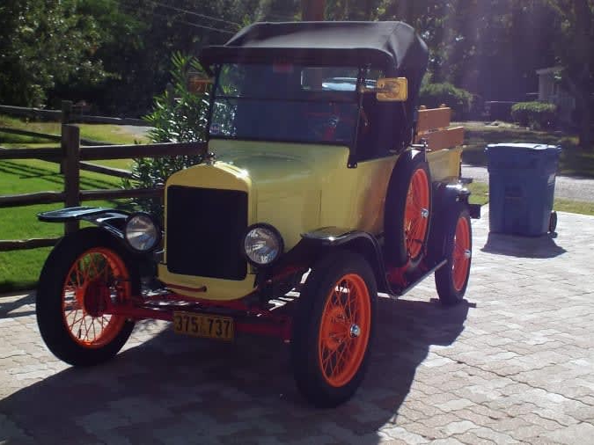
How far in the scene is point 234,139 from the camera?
691 centimetres

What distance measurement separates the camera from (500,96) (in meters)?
60.9

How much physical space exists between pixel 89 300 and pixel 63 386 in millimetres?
690

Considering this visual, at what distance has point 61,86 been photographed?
4084 cm

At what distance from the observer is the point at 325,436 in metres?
5.09

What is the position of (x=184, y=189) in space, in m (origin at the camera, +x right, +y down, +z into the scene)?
(-0.77, -0.23, 5.96)

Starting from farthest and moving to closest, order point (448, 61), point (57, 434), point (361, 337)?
1. point (448, 61)
2. point (361, 337)
3. point (57, 434)

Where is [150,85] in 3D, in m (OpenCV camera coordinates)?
(-8.03, -7.48, 47.60)

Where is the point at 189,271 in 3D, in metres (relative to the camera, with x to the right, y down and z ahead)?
(-0.73, 0.33, 5.96)

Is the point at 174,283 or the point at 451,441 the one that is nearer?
the point at 451,441

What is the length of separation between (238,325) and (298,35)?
9.22 feet

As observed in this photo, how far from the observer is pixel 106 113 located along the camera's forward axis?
45.1 meters

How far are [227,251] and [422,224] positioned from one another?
2337mm

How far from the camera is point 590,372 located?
21.0 ft

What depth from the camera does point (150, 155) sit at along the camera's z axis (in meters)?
8.97

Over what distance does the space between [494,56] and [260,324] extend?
55.0 metres

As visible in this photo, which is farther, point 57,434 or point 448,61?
point 448,61

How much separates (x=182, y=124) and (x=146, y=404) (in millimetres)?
5575

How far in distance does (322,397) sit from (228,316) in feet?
2.59

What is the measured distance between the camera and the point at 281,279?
5.89m

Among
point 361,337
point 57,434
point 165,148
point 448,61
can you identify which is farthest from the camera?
point 448,61

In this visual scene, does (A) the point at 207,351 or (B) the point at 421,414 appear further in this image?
(A) the point at 207,351

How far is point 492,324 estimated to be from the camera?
762 centimetres
